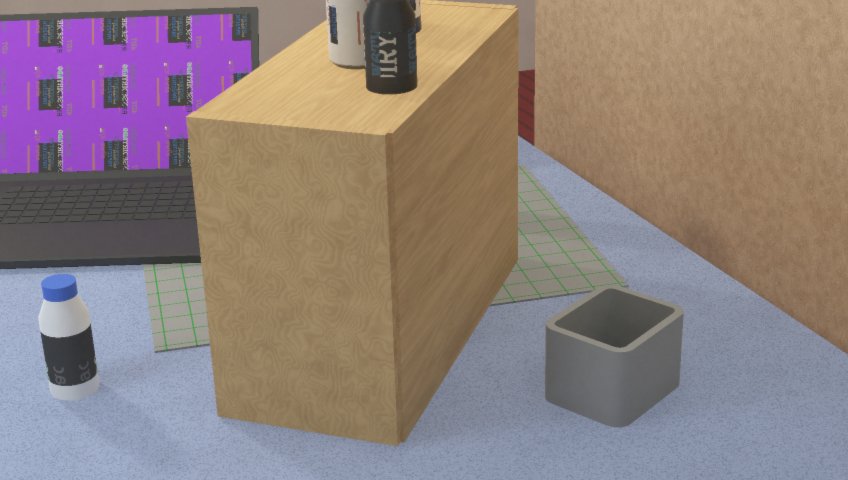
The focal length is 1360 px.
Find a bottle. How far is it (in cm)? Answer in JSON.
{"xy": [67, 340], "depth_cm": 120.2}
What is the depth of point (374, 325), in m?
1.10
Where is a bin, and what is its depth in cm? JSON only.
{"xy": [606, 369], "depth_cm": 114.4}
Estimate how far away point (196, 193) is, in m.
1.10
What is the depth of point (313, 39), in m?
1.26
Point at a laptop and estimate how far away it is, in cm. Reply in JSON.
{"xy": [109, 130], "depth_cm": 168.4}
